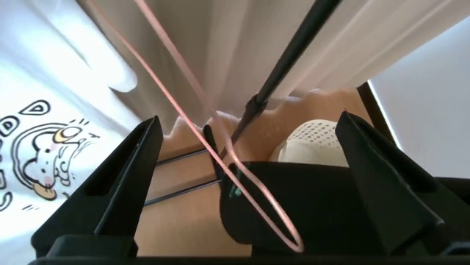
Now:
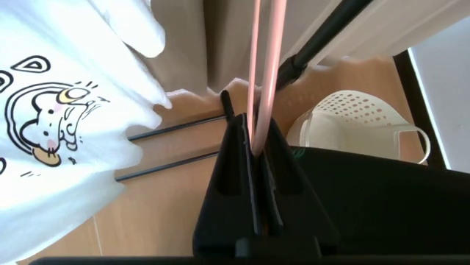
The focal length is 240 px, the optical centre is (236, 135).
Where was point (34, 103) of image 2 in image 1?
[34, 143]
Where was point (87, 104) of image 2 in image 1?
[78, 143]
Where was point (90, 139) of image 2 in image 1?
[82, 175]
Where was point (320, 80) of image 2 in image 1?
[294, 111]
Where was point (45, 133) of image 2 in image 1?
[43, 170]
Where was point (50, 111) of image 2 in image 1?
[47, 150]
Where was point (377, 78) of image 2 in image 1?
[344, 107]
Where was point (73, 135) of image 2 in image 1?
[66, 172]
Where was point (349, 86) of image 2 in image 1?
[320, 115]
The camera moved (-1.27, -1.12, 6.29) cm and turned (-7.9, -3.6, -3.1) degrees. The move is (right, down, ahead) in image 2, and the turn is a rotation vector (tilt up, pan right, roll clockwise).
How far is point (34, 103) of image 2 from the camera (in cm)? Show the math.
Match in image 1: (34, 143)
Lens distortion: too large to triangulate
Estimated depth ≈ 33.0 cm
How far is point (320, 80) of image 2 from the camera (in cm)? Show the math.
Match in image 1: (294, 111)
Lens distortion: small
Without the rotation = (294, 111) rotated by (7.9, 3.6, 3.1) degrees = (314, 80)
Disparity in x = 314 - 320 = -6 px, too small to triangulate
Estimated depth ≈ 125.7 cm
